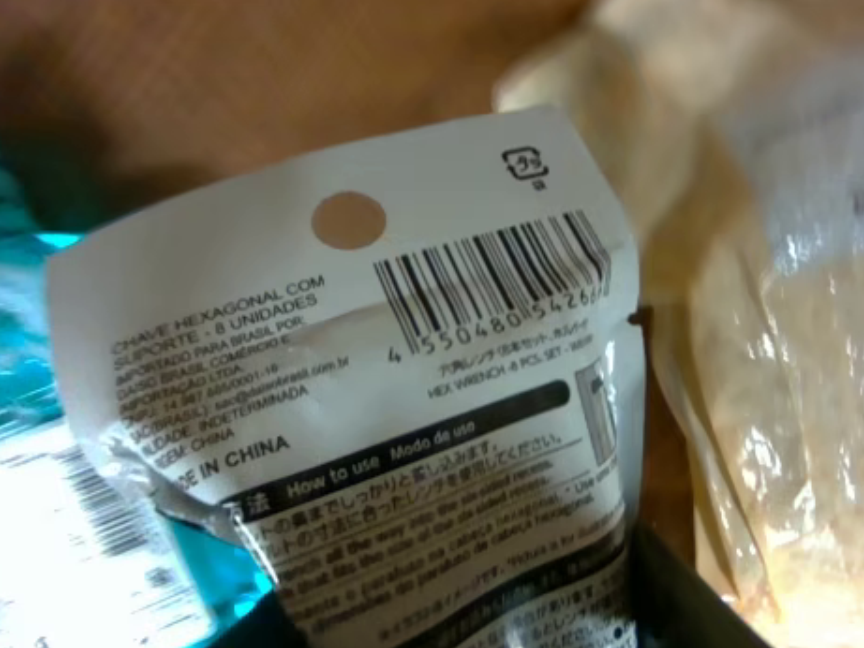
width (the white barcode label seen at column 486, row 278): 12 millimetres.
